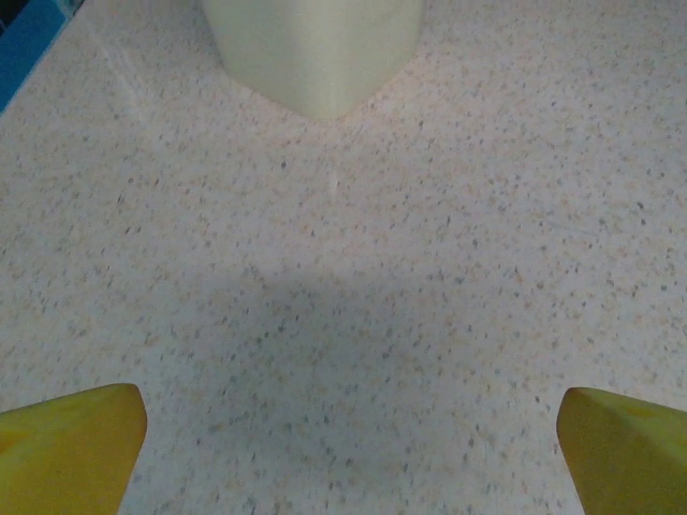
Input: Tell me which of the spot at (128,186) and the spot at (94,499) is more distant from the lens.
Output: The spot at (128,186).
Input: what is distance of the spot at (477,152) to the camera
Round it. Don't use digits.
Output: Twenty-six centimetres.
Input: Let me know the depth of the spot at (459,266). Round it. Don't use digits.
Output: Twenty-two centimetres.
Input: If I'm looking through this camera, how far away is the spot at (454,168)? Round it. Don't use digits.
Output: Twenty-six centimetres.
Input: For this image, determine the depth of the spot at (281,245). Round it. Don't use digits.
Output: Twenty-three centimetres.
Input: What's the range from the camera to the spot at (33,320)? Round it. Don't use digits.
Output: Twenty-two centimetres.
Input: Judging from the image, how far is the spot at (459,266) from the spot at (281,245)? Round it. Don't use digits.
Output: Ten centimetres.
